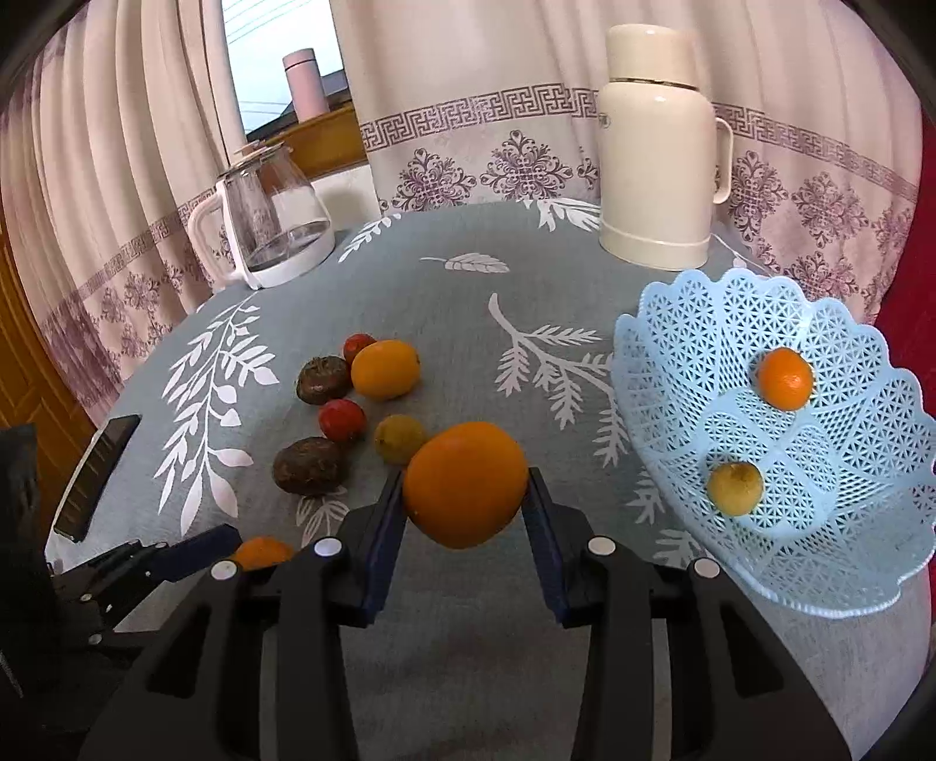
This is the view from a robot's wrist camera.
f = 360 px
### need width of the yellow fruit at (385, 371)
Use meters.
0.044

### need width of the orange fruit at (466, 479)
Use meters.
0.041

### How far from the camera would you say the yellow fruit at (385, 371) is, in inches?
8.5

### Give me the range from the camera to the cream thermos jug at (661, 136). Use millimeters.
219

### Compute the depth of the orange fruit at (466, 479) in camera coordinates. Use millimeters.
106

